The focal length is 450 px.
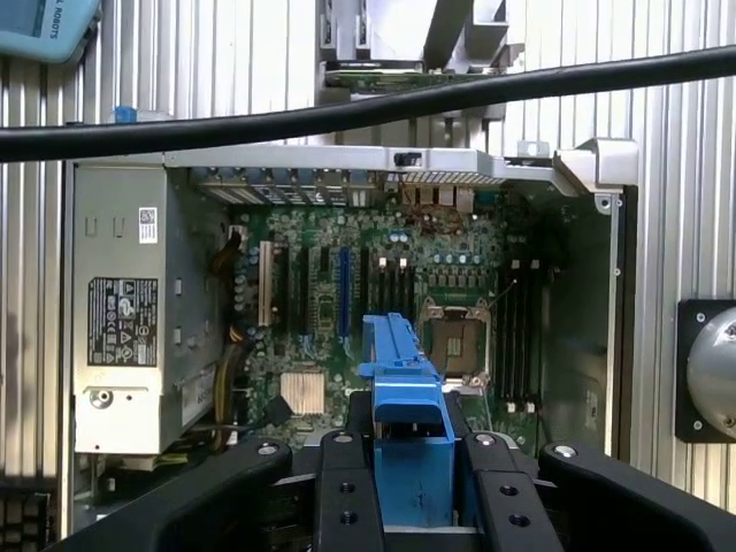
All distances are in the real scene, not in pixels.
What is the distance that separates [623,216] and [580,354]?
12.9cm

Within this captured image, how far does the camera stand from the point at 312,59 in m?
0.488

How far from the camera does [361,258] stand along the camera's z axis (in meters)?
0.468

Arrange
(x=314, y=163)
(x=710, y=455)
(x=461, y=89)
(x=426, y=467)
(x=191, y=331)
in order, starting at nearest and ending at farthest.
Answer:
(x=426, y=467), (x=461, y=89), (x=314, y=163), (x=191, y=331), (x=710, y=455)

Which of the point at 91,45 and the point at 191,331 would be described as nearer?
the point at 191,331

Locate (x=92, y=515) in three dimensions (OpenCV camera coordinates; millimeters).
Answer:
(-212, 181, 344)

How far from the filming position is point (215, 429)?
0.391 meters

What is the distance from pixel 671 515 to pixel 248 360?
435mm

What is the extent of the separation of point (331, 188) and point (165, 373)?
0.194 m

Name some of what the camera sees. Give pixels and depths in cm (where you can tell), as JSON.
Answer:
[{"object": "thick glossy black cable", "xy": [346, 115]}, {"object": "computer case", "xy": [289, 156], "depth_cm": 32.0}]

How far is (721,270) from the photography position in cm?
50.3

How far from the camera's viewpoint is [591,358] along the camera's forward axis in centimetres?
37.0

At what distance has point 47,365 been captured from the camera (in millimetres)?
494

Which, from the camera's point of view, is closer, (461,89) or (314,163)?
(461,89)

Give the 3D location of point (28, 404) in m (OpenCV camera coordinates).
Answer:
(-0.376, 0.137, 0.495)

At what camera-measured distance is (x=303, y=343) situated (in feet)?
1.558

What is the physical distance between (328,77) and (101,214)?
23.3cm

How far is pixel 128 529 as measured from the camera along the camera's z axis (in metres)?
0.075
